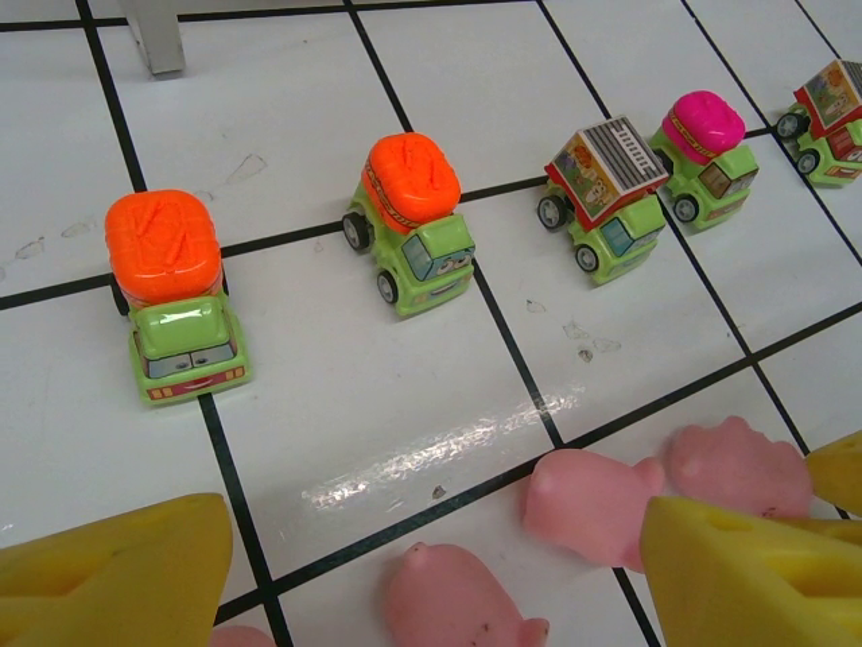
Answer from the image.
If the orange-topped truck at 169,283 and the pig at 585,506 swapped places, would the orange-topped truck at 169,283 end up farther left in the picture?
Answer: no
Hauling the pig at 585,506 over to the orange-topped truck at 169,283, which side of the pig at 585,506 is the leading side, left or right?
Answer: left
Starting a slow upward pan at the bottom of the picture, which would a viewer see before the other: the orange-topped truck at 169,283 or the pig at 585,506?
Answer: the pig
